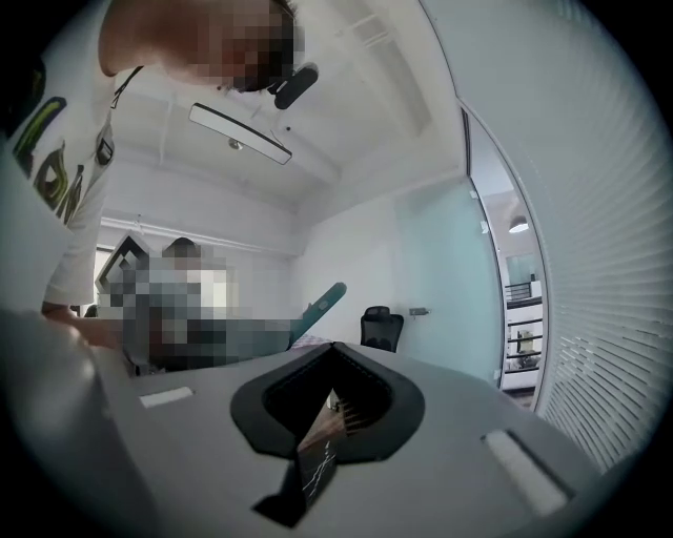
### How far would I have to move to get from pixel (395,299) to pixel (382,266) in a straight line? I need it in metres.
around 0.43 m

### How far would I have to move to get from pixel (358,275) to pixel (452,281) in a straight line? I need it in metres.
around 1.13 m

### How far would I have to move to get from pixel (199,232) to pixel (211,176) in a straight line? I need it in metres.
around 1.26 m

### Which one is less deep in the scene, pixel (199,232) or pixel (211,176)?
pixel (199,232)

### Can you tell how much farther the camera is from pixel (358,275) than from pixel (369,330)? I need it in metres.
around 0.33 m

